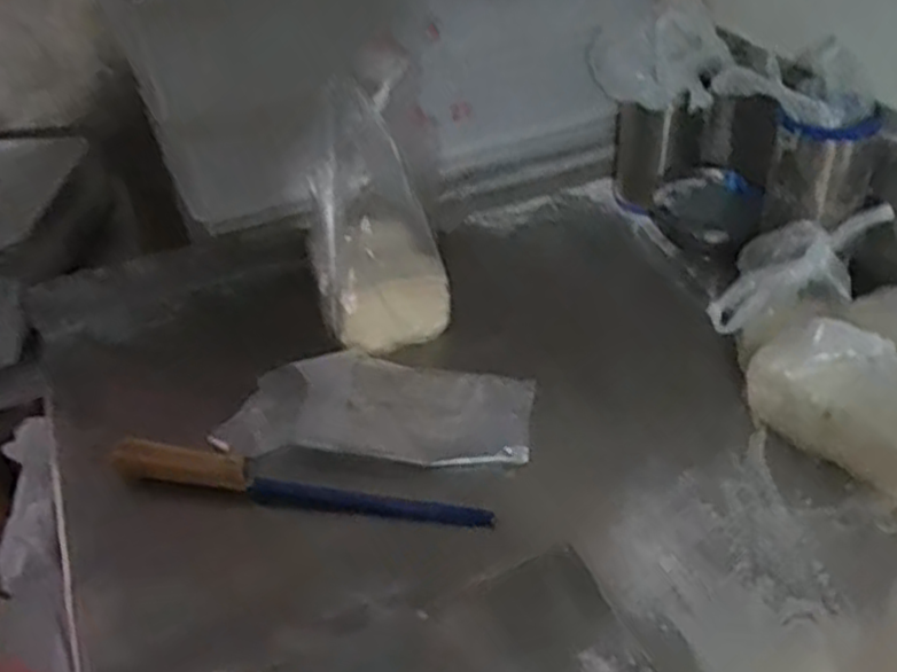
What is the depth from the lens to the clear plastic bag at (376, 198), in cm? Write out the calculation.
Edge pixels: (330, 83), (404, 346)
Actual size parallel to the image plane ≈ 26.6 cm
Size in the image = √((404 - 330)² + (346 - 83)²) = 273 px
Focal length ≈ 860 px
Depth = focal length × actual size / size in the image = 860 × 26.6 / 273 = 83.8 cm
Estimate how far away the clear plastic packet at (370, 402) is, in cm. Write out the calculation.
Edge pixels: (211, 431), (529, 449)
Actual size parallel to the image plane ≈ 27.9 cm
Size in the image = √((529 - 211)² + (449 - 431)²) = 319 px
Depth = focal length × actual size / size in the image = 860 × 27.9 / 319 = 75.2 cm
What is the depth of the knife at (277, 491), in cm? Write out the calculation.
Edge pixels: (109, 453), (495, 523)
Actual size parallel to the image plane ≈ 31.9 cm
Size in the image = √((495 - 109)² + (523 - 453)²) = 392 px
Depth = focal length × actual size / size in the image = 860 × 31.9 / 392 = 70.0 cm
